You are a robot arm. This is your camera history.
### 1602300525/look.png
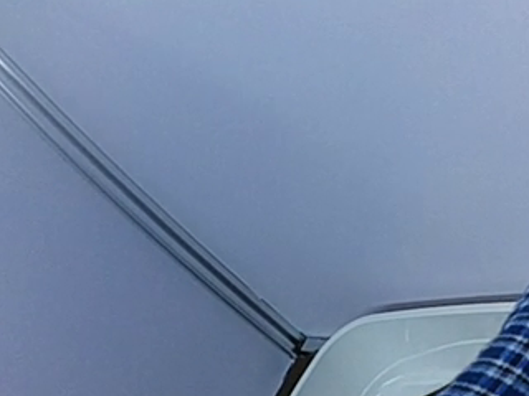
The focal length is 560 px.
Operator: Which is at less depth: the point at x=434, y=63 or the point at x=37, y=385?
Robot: the point at x=434, y=63
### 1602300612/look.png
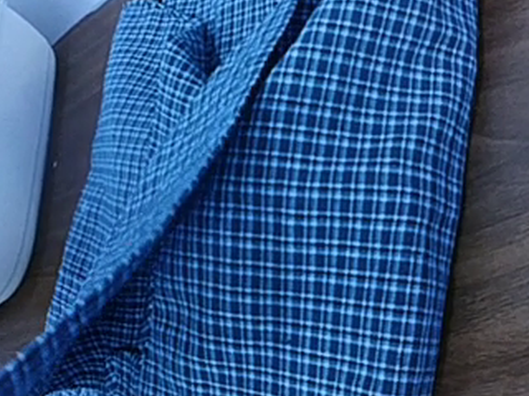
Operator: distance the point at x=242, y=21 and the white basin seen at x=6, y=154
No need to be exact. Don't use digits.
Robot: eight inches
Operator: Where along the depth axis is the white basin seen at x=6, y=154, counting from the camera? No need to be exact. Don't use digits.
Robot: fifteen inches
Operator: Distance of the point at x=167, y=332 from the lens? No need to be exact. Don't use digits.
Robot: eight inches
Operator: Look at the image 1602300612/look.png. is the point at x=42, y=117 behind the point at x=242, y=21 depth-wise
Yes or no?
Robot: yes
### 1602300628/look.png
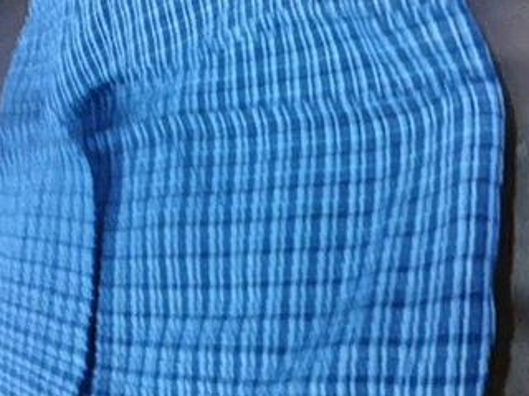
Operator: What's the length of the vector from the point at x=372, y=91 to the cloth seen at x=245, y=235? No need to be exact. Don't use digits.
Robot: two inches
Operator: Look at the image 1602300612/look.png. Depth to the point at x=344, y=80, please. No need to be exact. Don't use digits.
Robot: seven inches
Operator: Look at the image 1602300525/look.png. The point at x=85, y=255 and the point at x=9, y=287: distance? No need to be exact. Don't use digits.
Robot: four inches
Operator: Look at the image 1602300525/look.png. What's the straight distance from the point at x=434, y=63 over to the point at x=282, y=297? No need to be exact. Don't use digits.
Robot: eighteen inches
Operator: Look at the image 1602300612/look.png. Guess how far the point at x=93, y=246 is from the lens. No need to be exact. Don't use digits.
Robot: twelve inches
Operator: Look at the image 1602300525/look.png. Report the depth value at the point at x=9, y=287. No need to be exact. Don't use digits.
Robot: twenty-four inches
